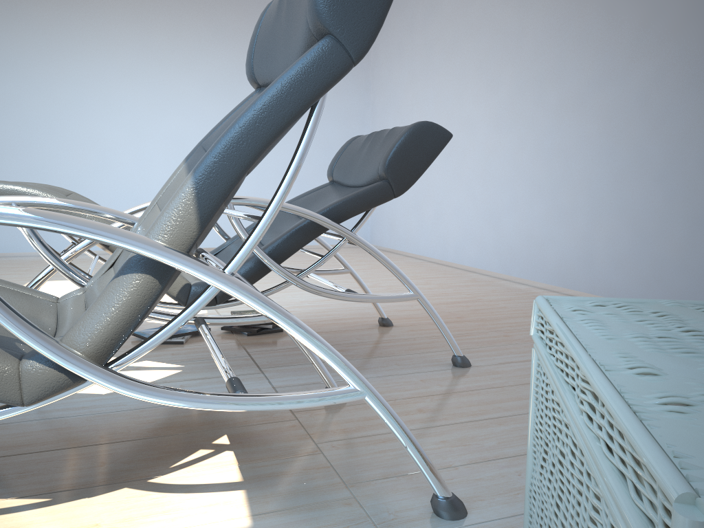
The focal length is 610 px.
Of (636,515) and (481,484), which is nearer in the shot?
(636,515)

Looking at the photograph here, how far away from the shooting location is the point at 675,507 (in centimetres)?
36

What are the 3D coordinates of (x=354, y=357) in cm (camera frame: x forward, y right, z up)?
(254, 1, -39)

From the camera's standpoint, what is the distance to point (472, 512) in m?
1.32

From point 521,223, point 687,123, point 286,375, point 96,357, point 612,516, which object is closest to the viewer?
point 612,516

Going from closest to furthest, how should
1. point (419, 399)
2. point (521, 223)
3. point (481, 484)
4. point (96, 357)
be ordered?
point (96, 357), point (481, 484), point (419, 399), point (521, 223)

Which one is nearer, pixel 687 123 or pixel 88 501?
pixel 88 501

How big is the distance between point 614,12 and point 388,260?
2.48 meters

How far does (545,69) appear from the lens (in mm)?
4245

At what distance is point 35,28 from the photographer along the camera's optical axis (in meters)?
5.99

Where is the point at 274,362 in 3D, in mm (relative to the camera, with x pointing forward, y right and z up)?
(2453, -311, -397)

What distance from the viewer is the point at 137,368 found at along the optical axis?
236 centimetres

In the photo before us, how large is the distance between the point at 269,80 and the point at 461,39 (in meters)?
4.12

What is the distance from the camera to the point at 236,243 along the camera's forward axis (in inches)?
104

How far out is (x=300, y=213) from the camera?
2.12 meters

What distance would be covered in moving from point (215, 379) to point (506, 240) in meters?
3.11

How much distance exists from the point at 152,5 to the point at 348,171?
476 cm

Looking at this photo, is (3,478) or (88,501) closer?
(88,501)

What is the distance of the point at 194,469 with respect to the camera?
151 cm

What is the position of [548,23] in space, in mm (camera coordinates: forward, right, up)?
(4197, 1356, 1654)

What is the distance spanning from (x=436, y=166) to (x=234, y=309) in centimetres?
295

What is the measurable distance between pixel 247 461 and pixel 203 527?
0.31 meters

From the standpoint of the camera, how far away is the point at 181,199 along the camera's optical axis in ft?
3.60
